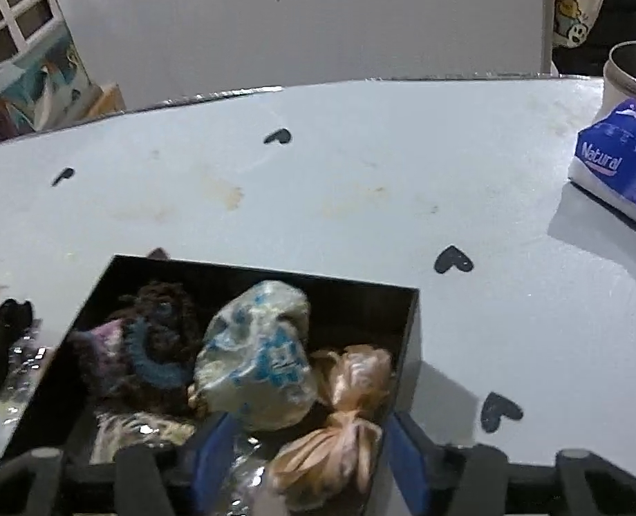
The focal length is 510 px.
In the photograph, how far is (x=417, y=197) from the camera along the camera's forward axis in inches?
15.73

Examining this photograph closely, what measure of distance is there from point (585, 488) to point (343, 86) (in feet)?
1.693

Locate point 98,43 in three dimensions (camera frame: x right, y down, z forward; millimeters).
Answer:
(-564, -567, 1168)

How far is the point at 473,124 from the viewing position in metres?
0.450

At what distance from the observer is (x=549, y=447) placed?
24.9cm

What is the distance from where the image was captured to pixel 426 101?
48.9 centimetres

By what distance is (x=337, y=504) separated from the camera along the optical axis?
0.819 feet

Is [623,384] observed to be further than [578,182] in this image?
No

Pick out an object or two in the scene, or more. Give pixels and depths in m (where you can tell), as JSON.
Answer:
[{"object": "peach satin scrunchie", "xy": [345, 424], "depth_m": 0.245}, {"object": "blue-and-white satin pouch", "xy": [256, 355], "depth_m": 0.249}, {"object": "black box", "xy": [408, 327]}, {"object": "dark knitted scrunchie", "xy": [152, 341], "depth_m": 0.283}]

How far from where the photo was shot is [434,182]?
407mm

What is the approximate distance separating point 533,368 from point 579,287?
7.2cm

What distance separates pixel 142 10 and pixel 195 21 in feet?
0.463

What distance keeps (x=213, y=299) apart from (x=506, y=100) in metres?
0.345

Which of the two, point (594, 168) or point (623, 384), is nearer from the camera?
point (623, 384)

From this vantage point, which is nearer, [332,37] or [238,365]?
[238,365]

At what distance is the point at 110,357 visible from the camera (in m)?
0.265

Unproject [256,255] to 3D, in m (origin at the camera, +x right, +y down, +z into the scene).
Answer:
(-0.047, -0.002, 0.391)

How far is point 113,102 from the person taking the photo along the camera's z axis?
1.260 meters
